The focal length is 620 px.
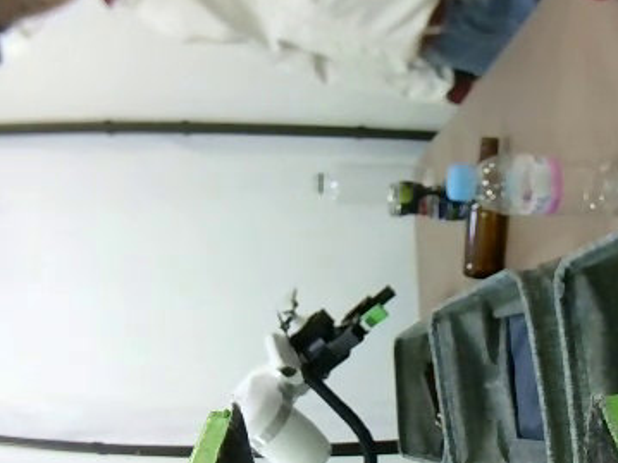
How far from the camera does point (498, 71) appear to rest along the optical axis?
2.772 ft

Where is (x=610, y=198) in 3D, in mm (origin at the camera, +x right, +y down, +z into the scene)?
(277, -31, 530)

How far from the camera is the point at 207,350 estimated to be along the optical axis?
1.589m

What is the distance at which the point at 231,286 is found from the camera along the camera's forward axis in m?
1.643

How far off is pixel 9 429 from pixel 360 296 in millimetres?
1032

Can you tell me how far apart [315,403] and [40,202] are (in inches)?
38.52

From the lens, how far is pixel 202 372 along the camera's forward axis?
1.570m

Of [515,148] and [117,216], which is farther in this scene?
[117,216]

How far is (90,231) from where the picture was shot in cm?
169.6

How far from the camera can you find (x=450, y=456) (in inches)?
29.39

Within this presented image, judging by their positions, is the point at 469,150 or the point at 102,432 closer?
the point at 469,150

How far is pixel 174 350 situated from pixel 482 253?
3.310ft

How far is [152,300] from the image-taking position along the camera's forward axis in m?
1.630

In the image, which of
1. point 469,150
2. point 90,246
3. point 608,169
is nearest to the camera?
point 608,169

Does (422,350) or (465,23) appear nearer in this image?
(465,23)

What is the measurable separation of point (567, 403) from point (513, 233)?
0.339 m

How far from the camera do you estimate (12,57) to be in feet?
5.269

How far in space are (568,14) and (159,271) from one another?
4.225 feet

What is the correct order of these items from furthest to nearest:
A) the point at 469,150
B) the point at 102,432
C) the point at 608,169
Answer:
the point at 102,432 → the point at 469,150 → the point at 608,169

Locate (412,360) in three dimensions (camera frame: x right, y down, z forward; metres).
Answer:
(0.180, 0.229, 1.079)

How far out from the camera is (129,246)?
168.1 centimetres

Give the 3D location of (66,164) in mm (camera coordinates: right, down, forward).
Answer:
(-728, -198, 1767)

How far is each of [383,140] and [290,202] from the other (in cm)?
32.7
